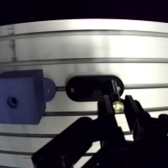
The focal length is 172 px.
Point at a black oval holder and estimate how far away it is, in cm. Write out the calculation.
Position in the image: (86, 87)
Edge pixels: (65, 87), (124, 88)
Size in the image = √((124 − 65)² + (88 − 87)²) = 59 px
True size ≈ 10.4 cm
Distance from the camera = focal length × true size / size in the image = 172 × 10.4 / 59 = 30.3 cm
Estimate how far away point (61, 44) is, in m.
0.290
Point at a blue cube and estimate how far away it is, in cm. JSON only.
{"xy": [15, 100], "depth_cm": 25.0}
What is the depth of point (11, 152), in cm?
34.9
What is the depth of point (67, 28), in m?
0.283
